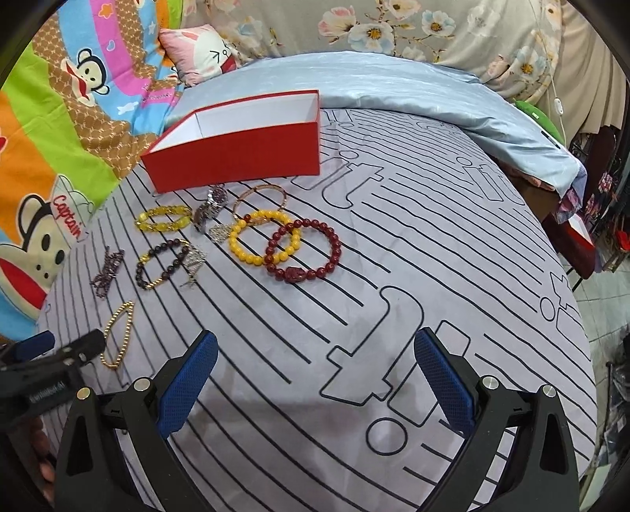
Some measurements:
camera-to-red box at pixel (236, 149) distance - 23.5 cm
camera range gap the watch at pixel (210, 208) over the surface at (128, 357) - 8.5 cm
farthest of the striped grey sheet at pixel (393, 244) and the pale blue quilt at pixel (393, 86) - the pale blue quilt
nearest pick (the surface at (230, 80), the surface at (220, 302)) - the surface at (220, 302)
